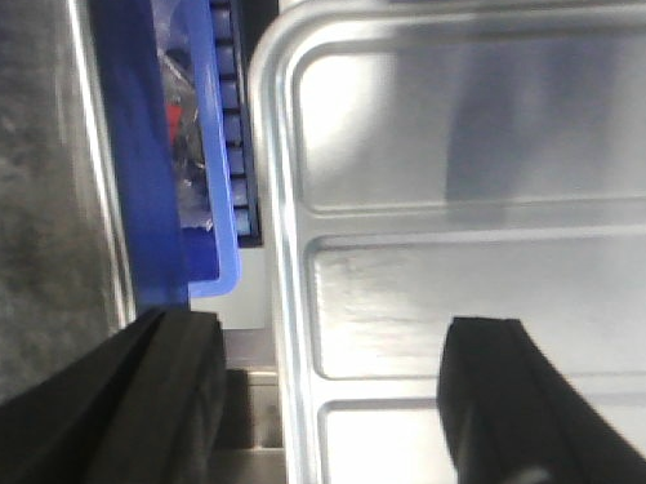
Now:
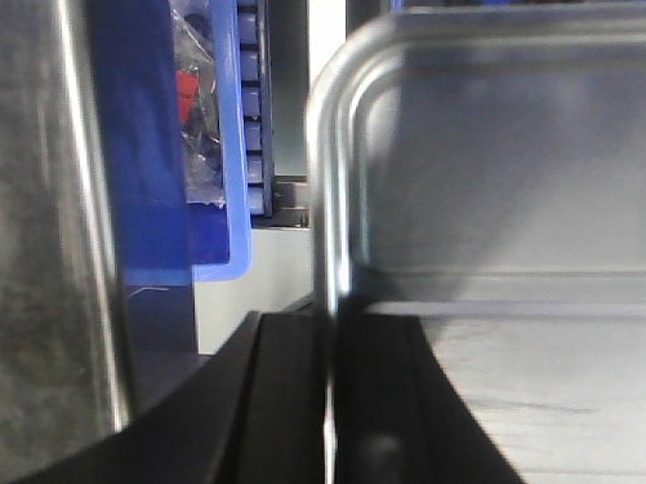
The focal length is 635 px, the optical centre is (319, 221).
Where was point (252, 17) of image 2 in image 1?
[229, 49]
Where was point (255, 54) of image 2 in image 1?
[234, 84]
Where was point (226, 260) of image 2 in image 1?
[215, 276]
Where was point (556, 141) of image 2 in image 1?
[451, 84]
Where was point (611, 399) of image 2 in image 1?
[519, 296]
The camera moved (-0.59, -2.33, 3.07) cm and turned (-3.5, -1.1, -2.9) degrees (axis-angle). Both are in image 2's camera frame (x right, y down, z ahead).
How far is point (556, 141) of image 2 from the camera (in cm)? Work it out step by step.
Same point in image 1: (451, 84)
Lens distortion: small
Corrected for the turn = (451, 84) rotated by (3.5, 1.1, 2.9) degrees = (474, 49)
Shift in y = 49 - 141 = -92 px
Pixels from centre = 49 - 221 = -172 px
Depth = (focal length × move down - pixels from centre × move ahead) / shift = (635 × (-2.33) - (-172) × 3.07) / (-92) = (-1479.55 - (-528.04)) / (-92) = -951.51 / (-92) = 10.3 cm
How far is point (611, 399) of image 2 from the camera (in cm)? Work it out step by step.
Same point in image 1: (519, 296)
Lens distortion: small
Corrected for the turn = (519, 296) rotated by (3.5, 1.1, 2.9) degrees = (528, 268)
Shift in y = 268 - 399 = -131 px
Pixels from centre = 268 - 221 = 47 px
Depth = (focal length × move down - pixels from centre × move ahead) / shift = (635 × (-2.33) - 47 × 3.07) / (-131) = (-1479.55 - 144.29) / (-131) = -1623.84 / (-131) = 12.4 cm
